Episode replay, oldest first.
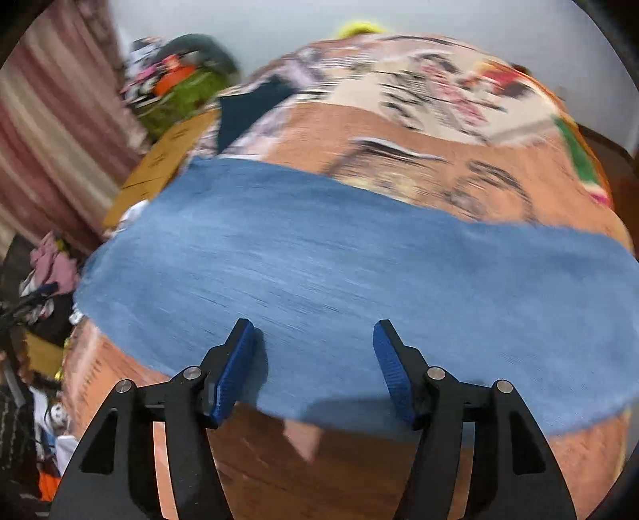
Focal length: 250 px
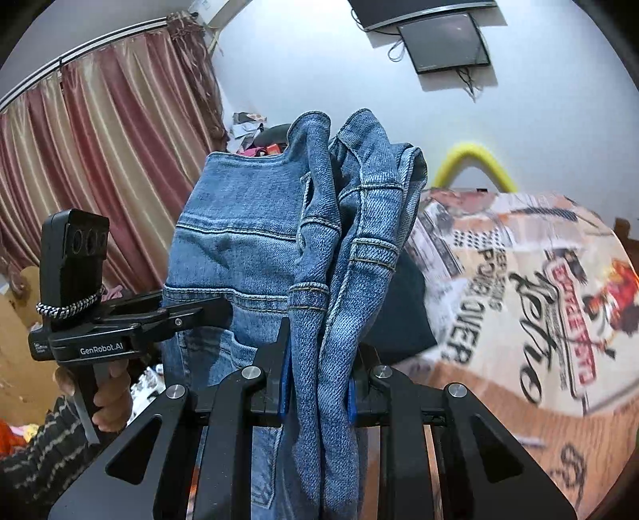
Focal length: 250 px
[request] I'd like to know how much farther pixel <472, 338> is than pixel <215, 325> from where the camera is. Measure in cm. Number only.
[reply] 11
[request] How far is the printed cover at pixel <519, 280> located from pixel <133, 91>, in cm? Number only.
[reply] 228
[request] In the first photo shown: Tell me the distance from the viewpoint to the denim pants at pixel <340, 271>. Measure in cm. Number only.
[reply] 14
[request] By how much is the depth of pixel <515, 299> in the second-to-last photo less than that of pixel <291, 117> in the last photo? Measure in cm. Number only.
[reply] 143
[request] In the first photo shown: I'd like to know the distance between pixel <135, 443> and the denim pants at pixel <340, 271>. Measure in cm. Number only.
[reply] 13
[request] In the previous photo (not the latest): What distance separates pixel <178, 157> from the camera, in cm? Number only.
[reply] 60
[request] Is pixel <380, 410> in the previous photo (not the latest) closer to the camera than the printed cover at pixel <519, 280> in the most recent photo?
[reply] yes
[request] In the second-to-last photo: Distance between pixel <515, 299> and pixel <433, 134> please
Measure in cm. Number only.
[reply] 26
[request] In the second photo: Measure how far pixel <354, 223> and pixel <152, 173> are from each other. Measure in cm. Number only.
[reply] 178
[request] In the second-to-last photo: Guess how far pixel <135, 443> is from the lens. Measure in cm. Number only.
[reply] 4
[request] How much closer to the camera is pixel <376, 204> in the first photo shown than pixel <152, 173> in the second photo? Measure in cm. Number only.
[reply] 118
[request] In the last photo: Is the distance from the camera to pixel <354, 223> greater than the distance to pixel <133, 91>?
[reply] no
